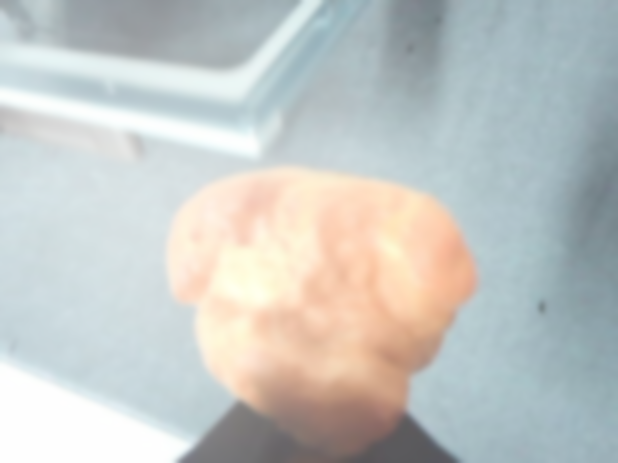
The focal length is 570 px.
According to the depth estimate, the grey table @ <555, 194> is 0.290m from the camera.
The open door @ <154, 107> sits 0.219m from the camera.
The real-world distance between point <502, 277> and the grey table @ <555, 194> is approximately 0.050m.
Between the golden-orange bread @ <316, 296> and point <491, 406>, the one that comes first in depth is the golden-orange bread @ <316, 296>.
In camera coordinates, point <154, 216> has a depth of 0.378m.
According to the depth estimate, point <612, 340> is 0.270m from the camera.
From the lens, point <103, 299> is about 0.381m away.
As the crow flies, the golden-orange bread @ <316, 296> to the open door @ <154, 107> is 0.158m.
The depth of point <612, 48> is 0.292m.
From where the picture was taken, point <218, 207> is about 0.097m away.
